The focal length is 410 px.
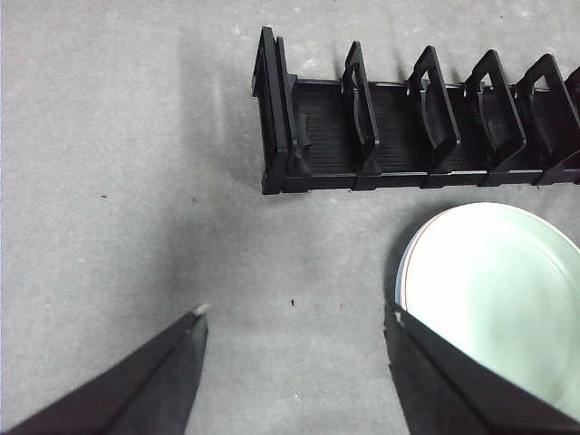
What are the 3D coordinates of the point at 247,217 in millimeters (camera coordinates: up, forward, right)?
(1, 367, -44)

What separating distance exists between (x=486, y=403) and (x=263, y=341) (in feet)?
0.903

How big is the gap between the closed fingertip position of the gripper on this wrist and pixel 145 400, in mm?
51

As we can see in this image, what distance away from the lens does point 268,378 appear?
323 mm

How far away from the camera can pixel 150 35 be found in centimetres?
41.1

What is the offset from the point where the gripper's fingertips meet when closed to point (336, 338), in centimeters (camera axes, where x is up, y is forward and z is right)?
(-7.2, 22.2, 3.2)

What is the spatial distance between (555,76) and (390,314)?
41.1 centimetres

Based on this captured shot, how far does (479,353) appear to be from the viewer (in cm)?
36.4

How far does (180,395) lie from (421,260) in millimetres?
319

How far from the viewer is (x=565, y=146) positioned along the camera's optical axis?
0.407 m

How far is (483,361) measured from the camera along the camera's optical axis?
1.189 ft

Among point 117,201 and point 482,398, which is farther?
point 117,201

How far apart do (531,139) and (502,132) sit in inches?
1.86

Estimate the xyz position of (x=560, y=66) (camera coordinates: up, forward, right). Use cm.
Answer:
(19.1, 52.0, 33.2)

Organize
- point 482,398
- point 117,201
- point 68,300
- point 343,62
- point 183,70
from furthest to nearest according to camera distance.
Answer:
point 343,62, point 183,70, point 117,201, point 68,300, point 482,398

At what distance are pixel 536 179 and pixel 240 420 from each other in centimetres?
37.7

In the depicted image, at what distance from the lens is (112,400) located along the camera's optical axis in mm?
76

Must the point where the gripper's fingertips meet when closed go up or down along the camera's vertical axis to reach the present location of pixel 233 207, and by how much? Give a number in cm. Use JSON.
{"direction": "up", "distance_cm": 3.9}

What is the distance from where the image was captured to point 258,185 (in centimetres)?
38.0

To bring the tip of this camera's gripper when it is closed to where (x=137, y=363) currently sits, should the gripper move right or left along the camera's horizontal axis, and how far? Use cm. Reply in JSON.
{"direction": "left", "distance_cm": 3.5}

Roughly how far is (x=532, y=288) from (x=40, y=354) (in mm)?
426

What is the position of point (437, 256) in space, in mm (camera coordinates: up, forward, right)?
(-36, 392, 133)

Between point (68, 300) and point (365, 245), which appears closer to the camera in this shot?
point (68, 300)

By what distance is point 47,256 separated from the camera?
0.321 m

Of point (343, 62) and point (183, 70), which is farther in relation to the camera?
point (343, 62)

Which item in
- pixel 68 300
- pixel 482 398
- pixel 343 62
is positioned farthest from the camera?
pixel 343 62

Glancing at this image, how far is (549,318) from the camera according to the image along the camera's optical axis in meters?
0.392
